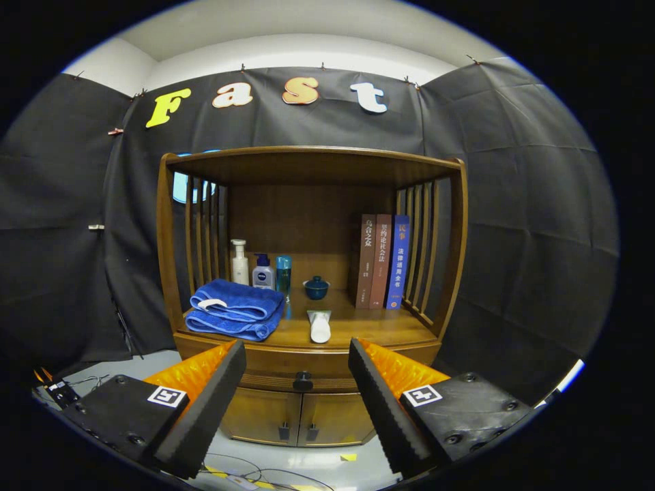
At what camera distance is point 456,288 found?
1.156ft

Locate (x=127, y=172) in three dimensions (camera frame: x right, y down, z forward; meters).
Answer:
(-1.084, -0.500, 0.802)

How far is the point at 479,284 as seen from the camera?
78.6 cm

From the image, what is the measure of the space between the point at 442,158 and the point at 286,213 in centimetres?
91.0

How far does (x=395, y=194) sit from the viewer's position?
687mm

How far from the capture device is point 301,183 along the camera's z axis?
2.095 ft

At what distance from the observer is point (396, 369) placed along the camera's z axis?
93 millimetres

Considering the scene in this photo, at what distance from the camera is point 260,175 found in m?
0.497

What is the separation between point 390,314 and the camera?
0.511m

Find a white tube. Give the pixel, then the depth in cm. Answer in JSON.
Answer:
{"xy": [319, 326], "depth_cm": 38.2}

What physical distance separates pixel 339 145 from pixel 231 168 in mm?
778

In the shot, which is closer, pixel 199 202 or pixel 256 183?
pixel 199 202

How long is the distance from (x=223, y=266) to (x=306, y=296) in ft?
0.872

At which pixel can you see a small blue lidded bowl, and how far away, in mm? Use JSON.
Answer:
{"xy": [316, 288], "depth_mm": 580}

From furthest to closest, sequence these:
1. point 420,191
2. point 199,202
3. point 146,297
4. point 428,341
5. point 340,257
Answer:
point 146,297, point 340,257, point 420,191, point 199,202, point 428,341

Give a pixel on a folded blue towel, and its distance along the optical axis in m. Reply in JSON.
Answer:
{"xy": [233, 310], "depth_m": 0.384}

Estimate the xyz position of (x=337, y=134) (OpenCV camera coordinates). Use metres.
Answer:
(0.069, -0.653, 1.012)

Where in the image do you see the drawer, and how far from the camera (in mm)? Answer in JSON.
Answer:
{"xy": [299, 378], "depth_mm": 337}

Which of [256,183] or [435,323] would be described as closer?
[435,323]

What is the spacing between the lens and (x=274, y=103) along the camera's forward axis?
37.45 inches

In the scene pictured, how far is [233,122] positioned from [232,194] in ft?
2.140
